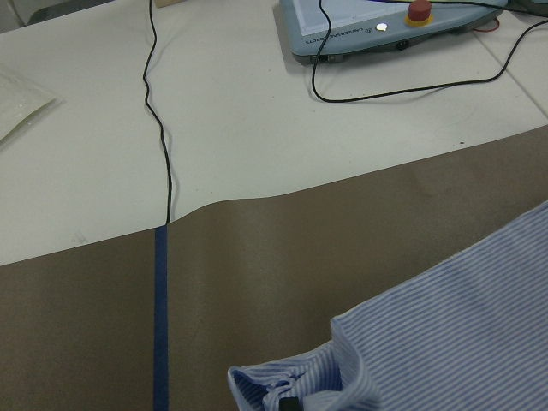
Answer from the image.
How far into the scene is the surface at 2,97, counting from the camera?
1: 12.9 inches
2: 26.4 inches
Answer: 2
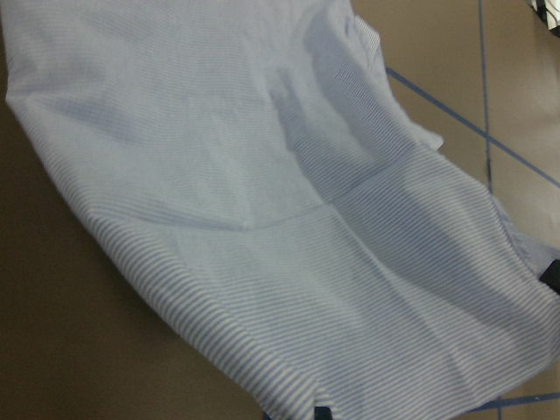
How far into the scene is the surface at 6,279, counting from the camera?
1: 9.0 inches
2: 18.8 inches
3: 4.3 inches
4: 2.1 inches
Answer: 1
